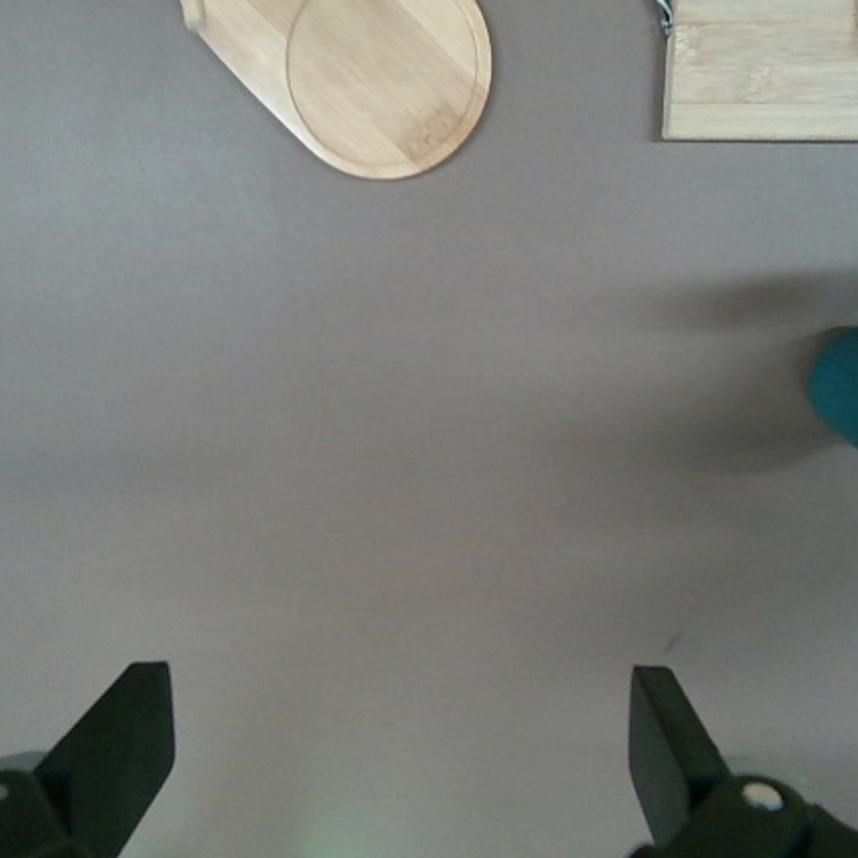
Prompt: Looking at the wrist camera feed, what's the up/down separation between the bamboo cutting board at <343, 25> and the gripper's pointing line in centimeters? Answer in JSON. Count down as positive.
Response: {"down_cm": -27.5}

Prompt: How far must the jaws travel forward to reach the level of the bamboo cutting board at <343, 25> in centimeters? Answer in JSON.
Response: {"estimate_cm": 34.0}

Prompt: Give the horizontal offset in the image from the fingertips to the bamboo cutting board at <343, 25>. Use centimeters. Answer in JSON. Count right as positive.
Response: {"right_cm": -5.6}

